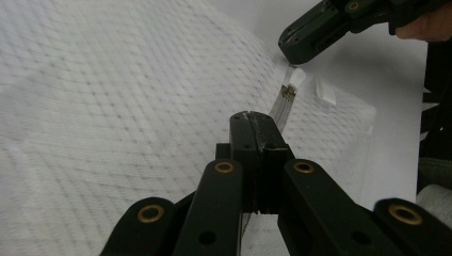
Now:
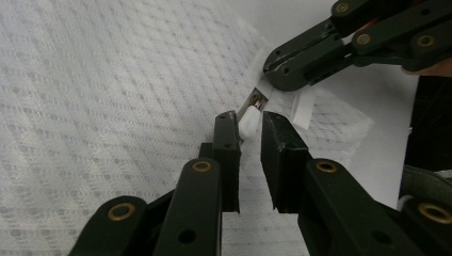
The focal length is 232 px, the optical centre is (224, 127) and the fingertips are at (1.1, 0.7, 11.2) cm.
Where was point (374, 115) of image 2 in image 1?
[386, 97]
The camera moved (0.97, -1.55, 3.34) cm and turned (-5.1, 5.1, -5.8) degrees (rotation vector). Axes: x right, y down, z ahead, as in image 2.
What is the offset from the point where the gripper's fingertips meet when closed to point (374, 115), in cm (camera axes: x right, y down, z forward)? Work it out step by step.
In image 1: (386, 97)
Lens distortion: small, but the point shifts too little to triangulate reliably
Depth by eye ≈ 17.9 cm
Right of the camera = (x − centre x) × depth ÷ focal length = (374 − 224) × 17.9 ÷ 232 = 11.6 cm
Down from the camera = (y − centre y) × depth ÷ focal length = (115 − 127) × 17.9 ÷ 232 = -0.9 cm
Offset = (right, down, depth) − fingertips = (11.6, -0.9, 17.9) − (1.1, 0.7, 11.2) = (10.5, -1.6, 6.7) cm
Between the fingers? no
